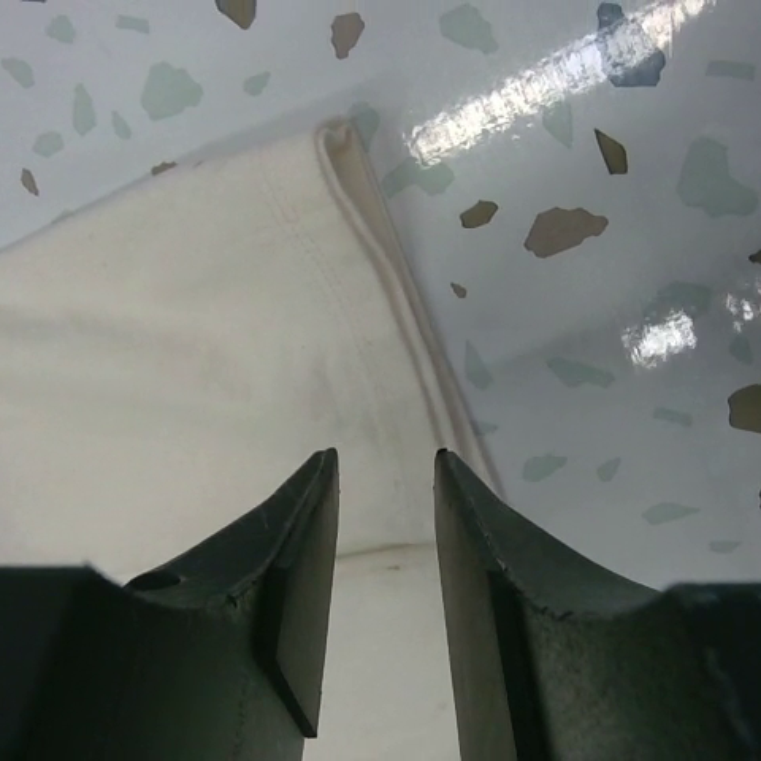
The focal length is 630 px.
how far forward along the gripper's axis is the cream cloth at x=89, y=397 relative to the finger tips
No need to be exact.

about 0.06 m

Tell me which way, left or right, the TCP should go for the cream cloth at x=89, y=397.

left

